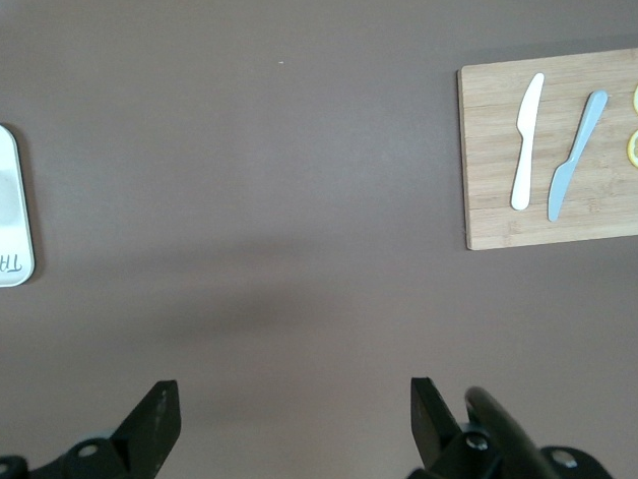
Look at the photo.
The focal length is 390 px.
Is the spot at pixel [236, 184] less than 98 cm out from the lens?
a. No
b. Yes
b.
How much distance separates the camera from the spot at pixel [608, 198]?
a. 24 cm
b. 111 cm
c. 51 cm
c.
How far is the spot at pixel [608, 198] located from the spot at pixel [153, 247]?
a. 31 cm
b. 15 cm
c. 122 cm
d. 61 cm
d.
How far from the camera would you say the spot at pixel [428, 325] is?
a. 110 cm
b. 55 cm
b.
